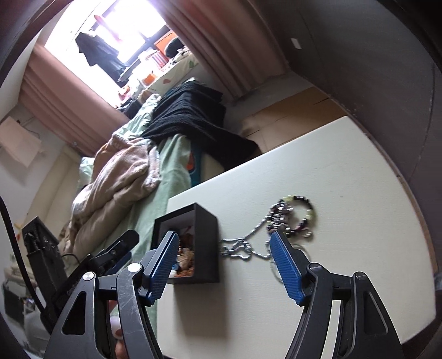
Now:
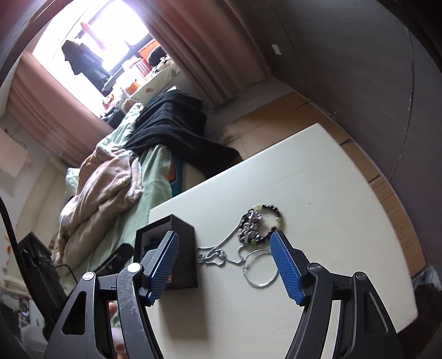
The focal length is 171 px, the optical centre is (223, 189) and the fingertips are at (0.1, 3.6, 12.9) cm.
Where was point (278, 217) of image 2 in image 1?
[309, 209]
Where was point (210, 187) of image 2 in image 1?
[233, 177]
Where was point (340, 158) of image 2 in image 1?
[369, 152]
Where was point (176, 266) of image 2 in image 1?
[196, 259]
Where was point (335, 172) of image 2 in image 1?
[365, 166]
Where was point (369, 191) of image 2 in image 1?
[399, 187]
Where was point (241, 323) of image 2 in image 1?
[265, 321]
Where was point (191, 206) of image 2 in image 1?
[213, 196]
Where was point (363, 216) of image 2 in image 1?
[392, 213]
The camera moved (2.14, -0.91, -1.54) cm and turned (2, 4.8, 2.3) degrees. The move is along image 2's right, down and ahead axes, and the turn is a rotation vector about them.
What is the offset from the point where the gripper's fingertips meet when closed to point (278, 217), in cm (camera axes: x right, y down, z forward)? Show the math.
Same point in image 1: (309, 209)
Lens distortion: too large to triangulate
Depth by eye ~ 22.8 cm
Right of the camera ~ 7.6 cm
Down from the camera ~ 3.8 cm
From the fingertips = (right, down, depth) - fingertips = (7.6, 3.8, 22.8) - (0.1, 3.6, 12.9) = (7.5, 0.2, 9.9) cm
Between the fingers? no
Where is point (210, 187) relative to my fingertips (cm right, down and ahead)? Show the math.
Same point in image 1: (233, 177)
Lens distortion: small
Corrected for the turn = (233, 177) rotated by (-2, -4.8, -2.3) degrees = (218, 183)
Disparity in x = 218 - 210 = 8 px, too small to triangulate
Depth by eye ~ 33.8 cm
Right of the camera = (x - centre x) * depth / focal length = (210 - 223) * 33.8 / 171 = -2.6 cm
Down from the camera = (y - centre y) * depth / focal length = (187 - 189) * 33.8 / 171 = -0.4 cm
From the fingertips = (right, down, depth) - fingertips = (-2.6, -0.4, 33.8) - (0.1, 3.6, 12.9) = (-2.7, -4.0, 20.9) cm
Between the fingers? no
